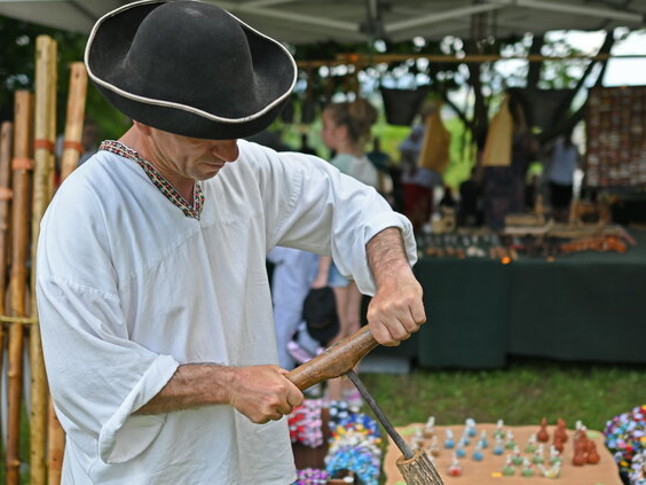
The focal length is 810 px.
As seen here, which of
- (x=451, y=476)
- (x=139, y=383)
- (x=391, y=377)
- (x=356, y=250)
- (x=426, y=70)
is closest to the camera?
(x=139, y=383)

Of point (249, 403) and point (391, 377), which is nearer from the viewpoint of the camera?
point (249, 403)

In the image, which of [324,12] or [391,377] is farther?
[324,12]

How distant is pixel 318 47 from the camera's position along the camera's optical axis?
795 cm

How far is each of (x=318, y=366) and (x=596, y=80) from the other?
7299 millimetres

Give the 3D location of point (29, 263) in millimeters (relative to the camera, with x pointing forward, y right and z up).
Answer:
(3688, -1344, -94)

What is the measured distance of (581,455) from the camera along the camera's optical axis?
366 cm

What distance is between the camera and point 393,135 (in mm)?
15858

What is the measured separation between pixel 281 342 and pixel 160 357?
3075 mm

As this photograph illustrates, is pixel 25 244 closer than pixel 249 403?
No

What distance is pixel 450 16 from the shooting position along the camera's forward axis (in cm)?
604

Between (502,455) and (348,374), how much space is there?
2.37 m

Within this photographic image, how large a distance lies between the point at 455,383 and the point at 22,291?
314cm

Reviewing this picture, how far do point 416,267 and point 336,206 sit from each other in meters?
3.34

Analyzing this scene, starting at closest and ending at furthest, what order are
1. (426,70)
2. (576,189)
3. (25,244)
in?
(25,244), (426,70), (576,189)

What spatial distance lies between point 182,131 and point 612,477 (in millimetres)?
2795

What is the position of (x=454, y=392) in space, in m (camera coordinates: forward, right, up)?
(5.18, 0.84, -0.96)

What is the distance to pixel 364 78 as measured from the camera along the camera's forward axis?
27.9 ft

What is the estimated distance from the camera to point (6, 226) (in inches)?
122

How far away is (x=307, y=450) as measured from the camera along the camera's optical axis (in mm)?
3613

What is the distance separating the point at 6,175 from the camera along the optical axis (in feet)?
10.2

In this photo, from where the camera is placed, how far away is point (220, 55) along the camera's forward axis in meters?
1.49

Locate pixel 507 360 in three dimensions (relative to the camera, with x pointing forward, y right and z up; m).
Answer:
(5.77, 1.32, -0.84)
